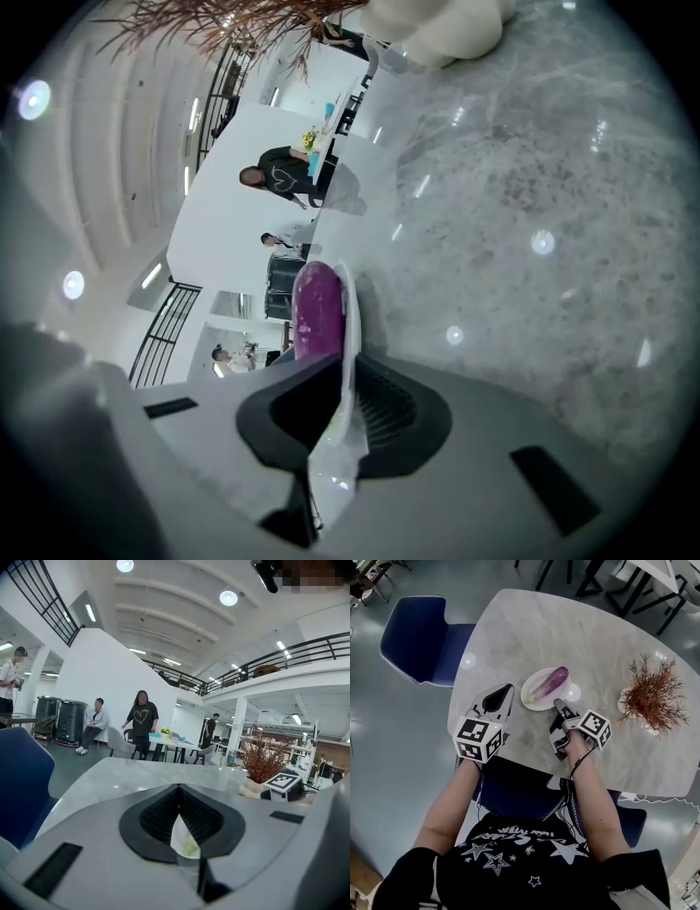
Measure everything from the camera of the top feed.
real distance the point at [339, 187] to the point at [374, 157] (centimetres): 15
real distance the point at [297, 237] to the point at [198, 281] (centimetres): 369
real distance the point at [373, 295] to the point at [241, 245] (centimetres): 346
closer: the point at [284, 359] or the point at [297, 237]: point at [284, 359]
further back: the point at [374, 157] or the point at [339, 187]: point at [339, 187]
